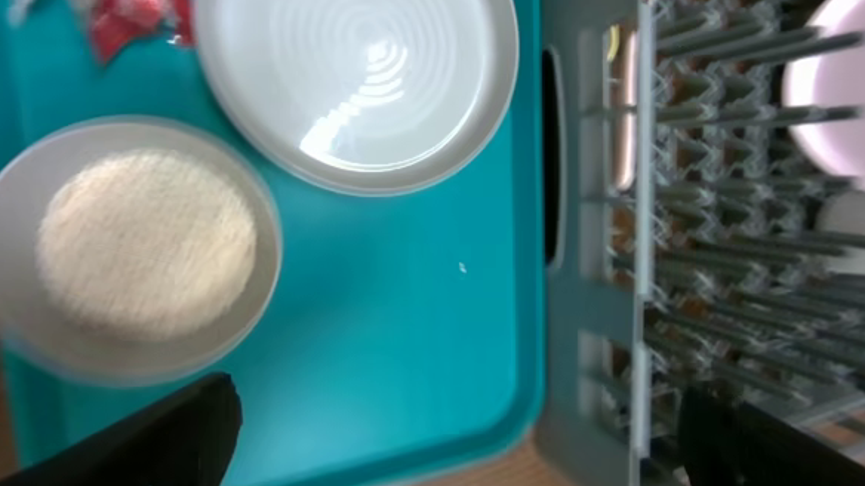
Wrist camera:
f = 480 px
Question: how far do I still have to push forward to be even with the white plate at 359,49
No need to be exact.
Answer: approx. 24 centimetres

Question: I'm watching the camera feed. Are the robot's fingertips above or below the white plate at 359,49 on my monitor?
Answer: below

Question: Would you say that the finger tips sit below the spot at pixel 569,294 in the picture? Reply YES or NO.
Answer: YES

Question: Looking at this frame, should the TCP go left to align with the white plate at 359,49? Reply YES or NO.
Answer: YES

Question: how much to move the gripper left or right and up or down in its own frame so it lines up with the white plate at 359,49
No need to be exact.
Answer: left: 6 centimetres, up: 4 centimetres

